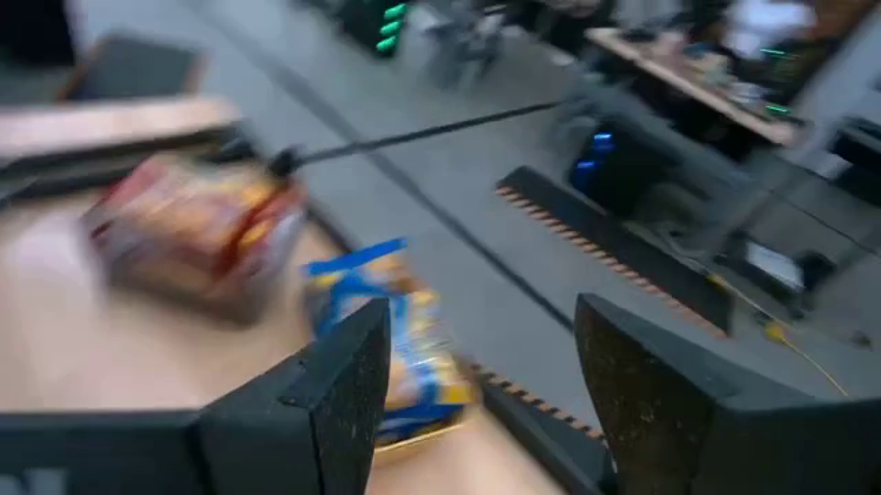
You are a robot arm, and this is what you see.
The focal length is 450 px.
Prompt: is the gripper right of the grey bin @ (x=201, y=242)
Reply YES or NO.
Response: YES

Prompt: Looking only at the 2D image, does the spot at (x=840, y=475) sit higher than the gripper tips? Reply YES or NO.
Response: NO

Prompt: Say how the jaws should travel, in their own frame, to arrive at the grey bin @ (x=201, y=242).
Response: left: 0.257 m, down: 0.101 m and forward: 0.335 m

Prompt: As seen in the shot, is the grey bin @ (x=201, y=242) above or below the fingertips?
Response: above

